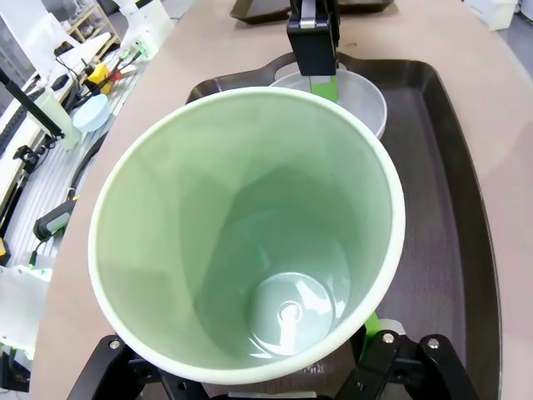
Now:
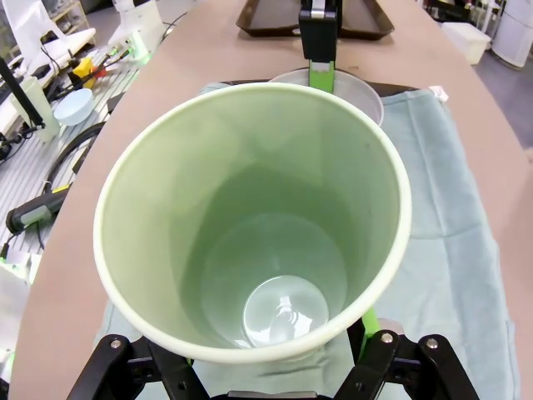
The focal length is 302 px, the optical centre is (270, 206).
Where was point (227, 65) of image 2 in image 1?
[222, 58]
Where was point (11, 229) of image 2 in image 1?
[38, 237]
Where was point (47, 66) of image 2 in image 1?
[65, 76]
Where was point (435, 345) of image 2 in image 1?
on the gripper
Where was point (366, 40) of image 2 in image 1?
[368, 13]
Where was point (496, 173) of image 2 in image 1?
[515, 153]
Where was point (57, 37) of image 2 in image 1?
[72, 47]
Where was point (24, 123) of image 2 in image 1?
[46, 135]
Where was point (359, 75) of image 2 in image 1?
[358, 54]
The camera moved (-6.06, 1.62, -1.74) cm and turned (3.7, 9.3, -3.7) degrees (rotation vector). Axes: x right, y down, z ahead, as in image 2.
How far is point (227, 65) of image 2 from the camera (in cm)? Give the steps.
Same point in image 1: (222, 58)
Lens distortion: too large to triangulate
Estimated depth: about 43.5 cm
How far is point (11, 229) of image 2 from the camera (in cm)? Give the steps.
Same point in image 1: (38, 237)
Lens distortion: too large to triangulate
Estimated depth: about 41.9 cm
